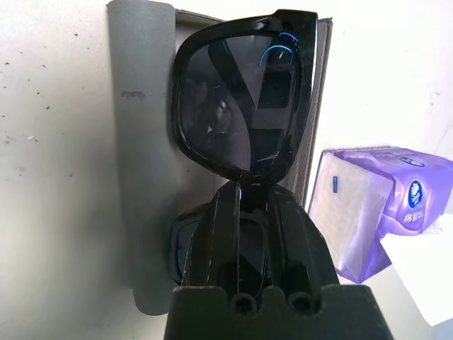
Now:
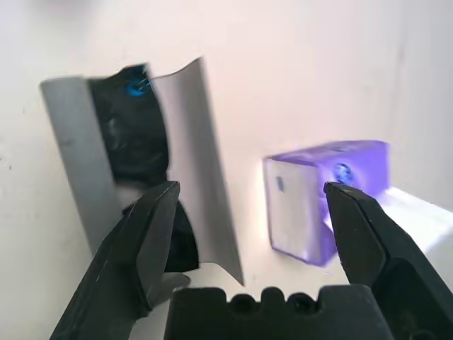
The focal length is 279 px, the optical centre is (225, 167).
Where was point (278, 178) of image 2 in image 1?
[335, 177]
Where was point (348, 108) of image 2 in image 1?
[416, 113]
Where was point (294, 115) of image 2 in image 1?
[366, 108]
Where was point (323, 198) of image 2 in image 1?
[387, 216]
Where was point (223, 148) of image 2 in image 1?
hidden
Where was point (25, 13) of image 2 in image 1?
out of view
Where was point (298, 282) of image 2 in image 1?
hidden
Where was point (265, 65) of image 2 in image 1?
[358, 43]
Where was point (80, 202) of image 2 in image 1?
[132, 165]
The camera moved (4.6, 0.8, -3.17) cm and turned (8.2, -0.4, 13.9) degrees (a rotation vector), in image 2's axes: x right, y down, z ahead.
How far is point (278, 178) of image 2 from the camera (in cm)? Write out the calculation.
Match in image 1: (335, 177)
Lens distortion: small
Corrected for the turn = (335, 177) rotated by (-8.2, 0.4, -13.9) degrees = (342, 190)
Shift in x = 342 − 278 = 64 px
Pixels from centre = 342 − 225 = 117 px
Depth = (focal length × move right − pixels from centre × move ahead) / shift = (279 × 4.6 − 117 × (-3.17)) / 64 = (1283.4 − (-370.89)) / 64 = 1654.29 / 64 = 25.8 cm
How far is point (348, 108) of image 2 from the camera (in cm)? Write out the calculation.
Match in image 1: (416, 113)
Lens distortion: small
Corrected for the turn = (416, 113) rotated by (-8.2, 0.4, -13.9) degrees = (400, 110)
Shift in x = 400 − 348 = 52 px
Pixels from centre = 400 − 225 = 175 px
Depth = (focal length × move right − pixels from centre × move ahead) / shift = (279 × 4.6 − 175 × (-3.17)) / 52 = (1283.4 − (-554.75)) / 52 = 1838.15 / 52 = 35.3 cm
